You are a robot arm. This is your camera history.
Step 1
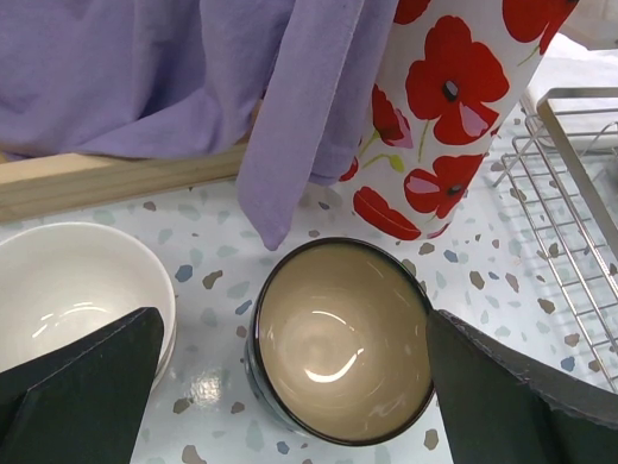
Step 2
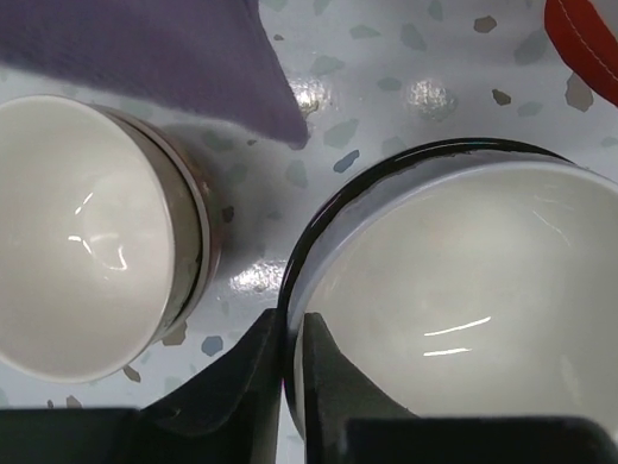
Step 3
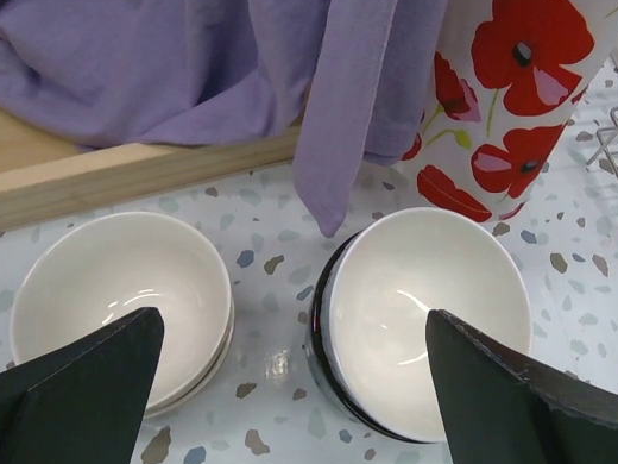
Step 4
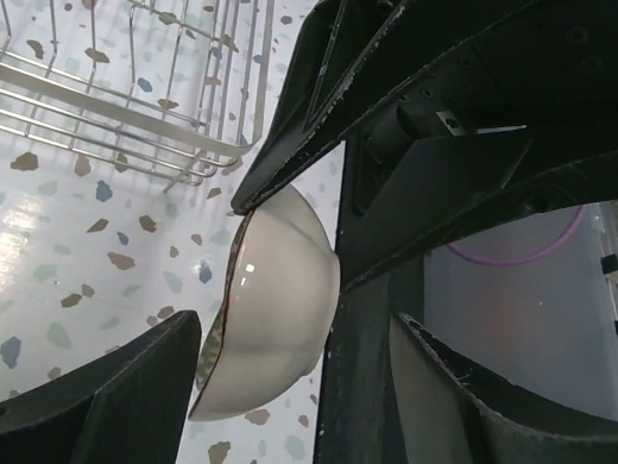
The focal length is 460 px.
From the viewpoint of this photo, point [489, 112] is 6.4 inches away.
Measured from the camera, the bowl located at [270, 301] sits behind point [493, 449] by 3.2 inches.
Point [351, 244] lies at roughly 7.3 inches from the camera.
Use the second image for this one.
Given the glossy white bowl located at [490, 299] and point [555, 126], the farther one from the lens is point [555, 126].
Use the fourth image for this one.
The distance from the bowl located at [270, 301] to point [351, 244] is 2.1 inches.
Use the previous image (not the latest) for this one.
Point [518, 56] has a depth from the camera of 8.3 inches.
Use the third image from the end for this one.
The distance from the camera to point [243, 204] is 10.3 inches.
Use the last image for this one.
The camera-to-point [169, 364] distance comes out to 4.5 inches.
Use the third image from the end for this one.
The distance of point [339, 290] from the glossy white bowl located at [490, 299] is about 2.3 inches.
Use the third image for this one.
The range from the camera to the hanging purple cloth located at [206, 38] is 11.7 inches.
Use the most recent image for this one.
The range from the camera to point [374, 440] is 15.8 inches.
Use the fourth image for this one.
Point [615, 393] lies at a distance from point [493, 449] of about 29.1 inches.
